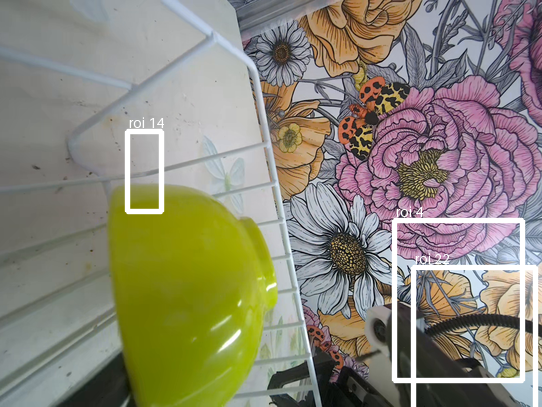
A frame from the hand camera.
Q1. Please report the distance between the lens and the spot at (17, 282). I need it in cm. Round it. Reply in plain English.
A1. The depth is 12 centimeters.

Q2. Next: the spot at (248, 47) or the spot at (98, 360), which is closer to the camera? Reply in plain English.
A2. The spot at (98, 360) sits closer.

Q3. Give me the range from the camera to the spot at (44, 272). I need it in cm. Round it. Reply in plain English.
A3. The depth is 13 centimeters.

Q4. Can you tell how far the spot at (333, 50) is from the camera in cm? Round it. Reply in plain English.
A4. I'd estimate 45 centimeters.

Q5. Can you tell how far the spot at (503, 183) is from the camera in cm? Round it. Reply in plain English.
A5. 41 centimeters or so.

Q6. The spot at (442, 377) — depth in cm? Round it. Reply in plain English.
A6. Looks like 7 centimeters.

